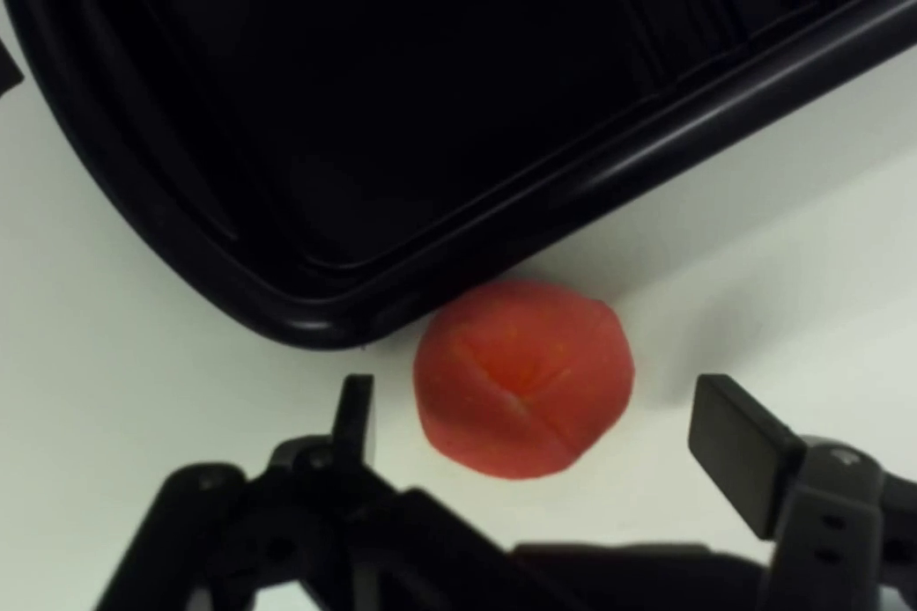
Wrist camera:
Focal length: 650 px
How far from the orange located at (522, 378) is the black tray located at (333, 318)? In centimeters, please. That's roughly 5.3 centimeters.
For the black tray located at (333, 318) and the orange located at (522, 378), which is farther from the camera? That's the black tray.
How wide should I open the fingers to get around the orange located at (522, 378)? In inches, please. Best guess: 1.9 inches.
